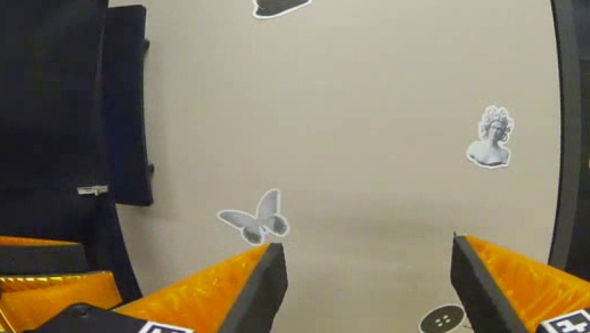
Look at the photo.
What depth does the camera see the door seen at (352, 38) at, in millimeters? 253 millimeters
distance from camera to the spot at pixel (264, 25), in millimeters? 265 millimeters
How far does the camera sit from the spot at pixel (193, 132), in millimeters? 298 millimeters
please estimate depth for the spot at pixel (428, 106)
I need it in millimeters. 252 millimeters
